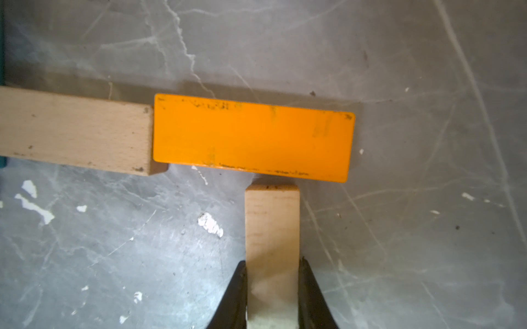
Q1. How far does the camera sit from the lighter orange bar at pixel 291,142?
A1. About 8.0 cm.

Q2. Give me the depth of the plain tan wooden bar at pixel 88,133.
A2. About 8.4 cm.

Q3. In the actual world, the lighter orange bar at pixel 291,142 is how far from the plain tan wooden bar at pixel 88,133?
A3. About 9.2 cm.

Q4. How long is the lighter orange bar at pixel 291,142 in reality?
A4. About 8.6 cm.

